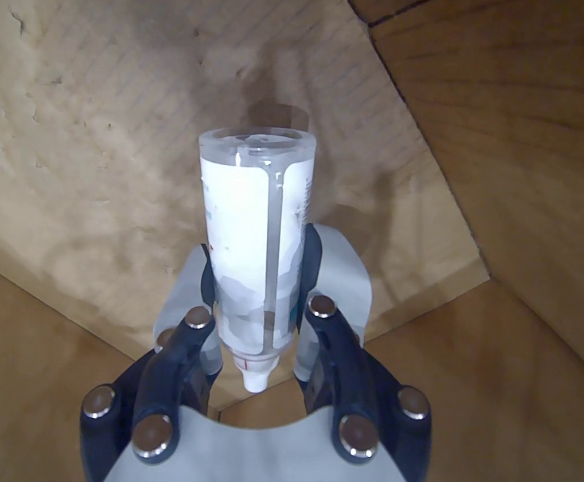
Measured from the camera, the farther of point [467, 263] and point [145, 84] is point [467, 263].
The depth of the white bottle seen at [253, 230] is 0.090 m.
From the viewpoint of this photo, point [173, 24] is 0.095 m away.
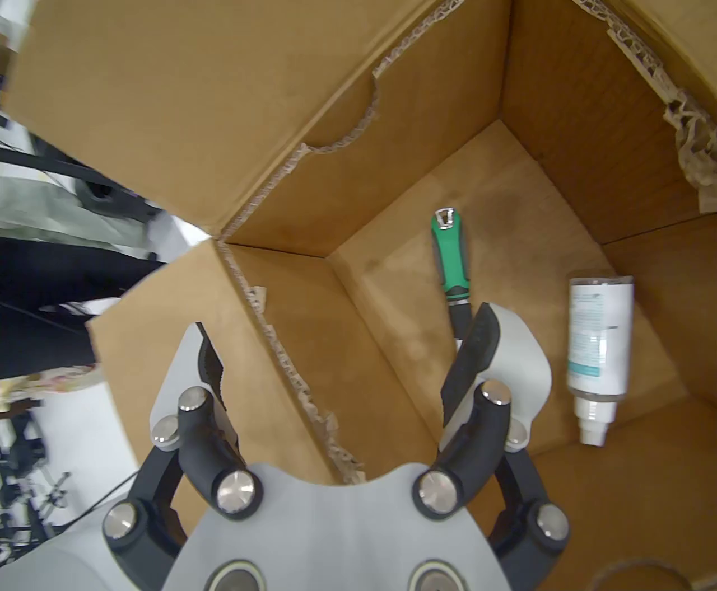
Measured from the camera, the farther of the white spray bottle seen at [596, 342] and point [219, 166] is the white spray bottle seen at [596, 342].
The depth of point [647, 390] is 0.208 m.
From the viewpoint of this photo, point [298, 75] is 0.133 m away.
